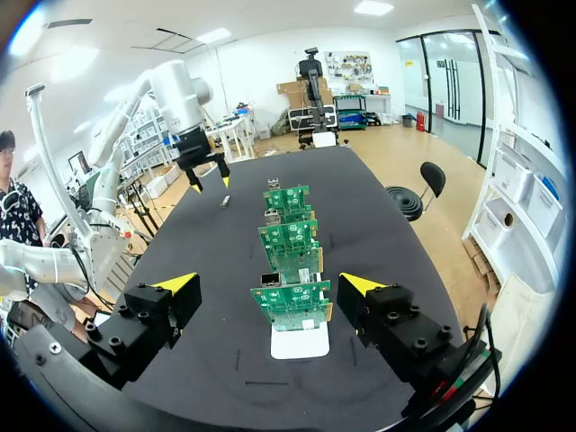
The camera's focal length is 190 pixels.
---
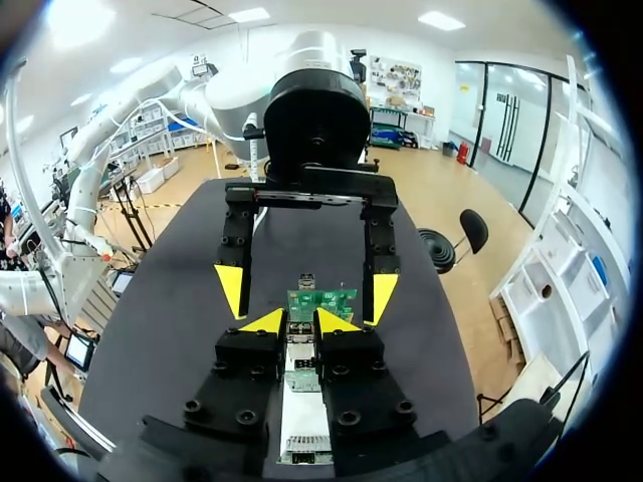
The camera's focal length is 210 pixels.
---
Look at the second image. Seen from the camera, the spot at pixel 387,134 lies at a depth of 3.30 meters.
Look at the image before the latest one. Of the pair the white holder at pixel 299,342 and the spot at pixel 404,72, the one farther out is the spot at pixel 404,72.
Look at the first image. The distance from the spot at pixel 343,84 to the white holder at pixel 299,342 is 4.55 meters.
